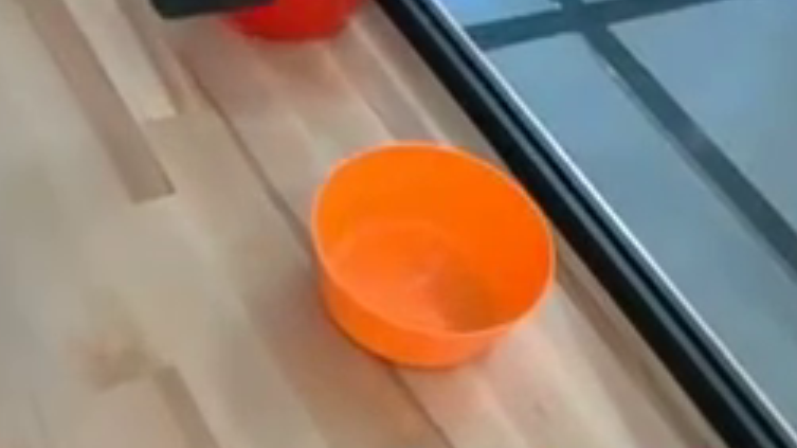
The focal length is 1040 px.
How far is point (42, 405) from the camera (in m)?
0.452
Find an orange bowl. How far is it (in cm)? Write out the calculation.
Position in the image: (430, 233)
Edges: (338, 166), (504, 333)
Size in pixels = √((504 − 338)² + (333 − 166)²) = 235 px
Physical size ≈ 11.6 cm
Distance = focal length × physical size / size in pixels = 1040 × 11.6 / 235 = 51.3 cm
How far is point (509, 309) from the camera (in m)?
0.506
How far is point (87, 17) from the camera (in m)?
0.597
